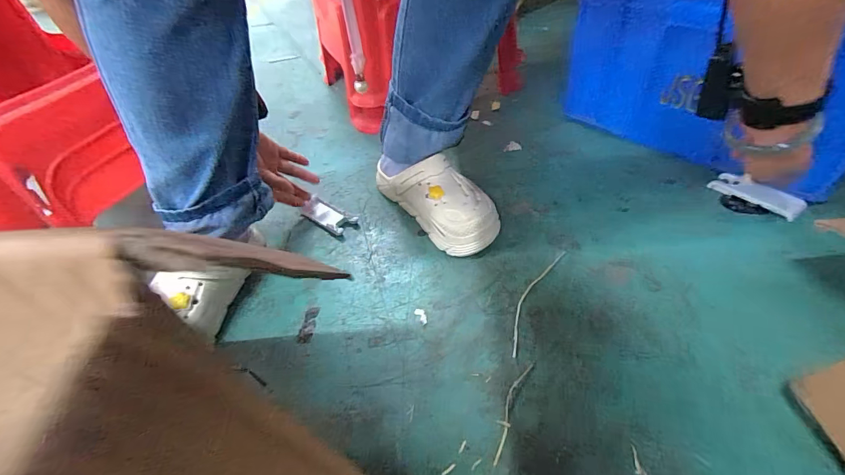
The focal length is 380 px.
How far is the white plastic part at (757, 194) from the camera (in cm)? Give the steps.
Opposite edges: (717, 177), (802, 212)
True size ≈ 12.7 cm
Apparent size = √((802 − 717)² + (212 − 177)²) = 92 px
Distance from the camera = focal length × true size / apparent size = 380 × 12.7 / 92 = 52.5 cm
